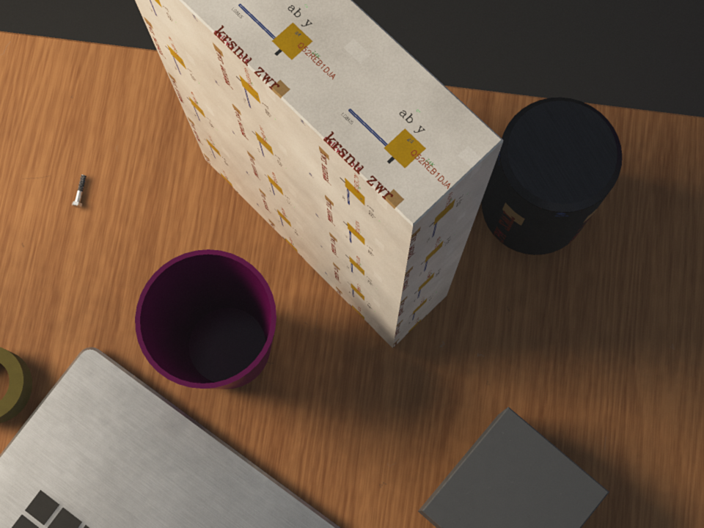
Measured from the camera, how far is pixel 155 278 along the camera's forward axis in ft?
1.996

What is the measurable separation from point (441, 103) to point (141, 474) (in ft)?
1.199

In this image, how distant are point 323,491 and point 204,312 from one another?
0.145 meters

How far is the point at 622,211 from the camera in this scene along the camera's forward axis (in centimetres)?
72.2

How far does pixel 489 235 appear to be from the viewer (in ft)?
2.357

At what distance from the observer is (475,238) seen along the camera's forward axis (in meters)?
0.718

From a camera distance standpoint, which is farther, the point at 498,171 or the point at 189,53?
the point at 498,171

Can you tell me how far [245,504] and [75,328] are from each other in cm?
17.1

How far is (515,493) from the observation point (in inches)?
24.58

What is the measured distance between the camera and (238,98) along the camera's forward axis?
1.604ft

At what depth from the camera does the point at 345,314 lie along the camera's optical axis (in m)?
0.706

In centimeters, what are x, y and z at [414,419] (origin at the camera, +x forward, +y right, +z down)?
(68.8, 4.2, 10.4)

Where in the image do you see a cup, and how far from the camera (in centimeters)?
(207, 320), 70.2 centimeters

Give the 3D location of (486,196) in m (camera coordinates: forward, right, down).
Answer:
(0.691, 0.091, -0.046)

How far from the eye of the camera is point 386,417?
2.259 feet

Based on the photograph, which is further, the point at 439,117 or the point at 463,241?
the point at 463,241

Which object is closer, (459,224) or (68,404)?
(459,224)

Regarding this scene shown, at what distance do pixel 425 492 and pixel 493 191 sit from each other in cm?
20.3
